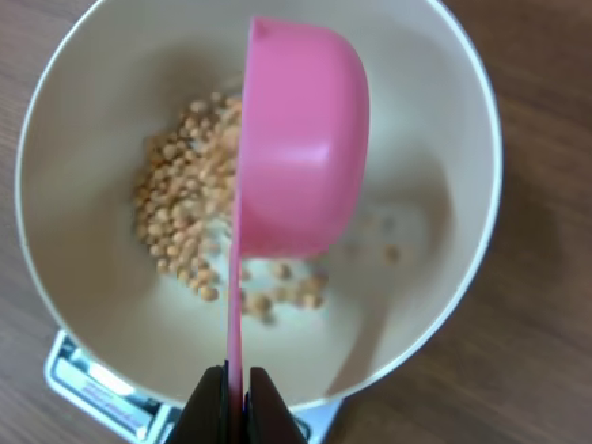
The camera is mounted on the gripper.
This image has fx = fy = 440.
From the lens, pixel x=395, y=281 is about 18.0 cm away.
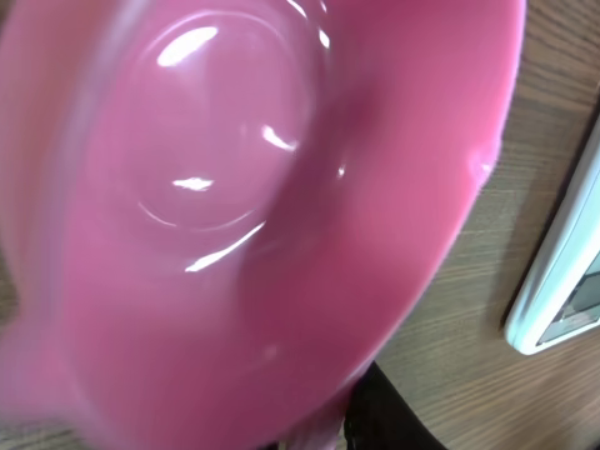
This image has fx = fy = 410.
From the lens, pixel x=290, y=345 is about 8.2 cm away.
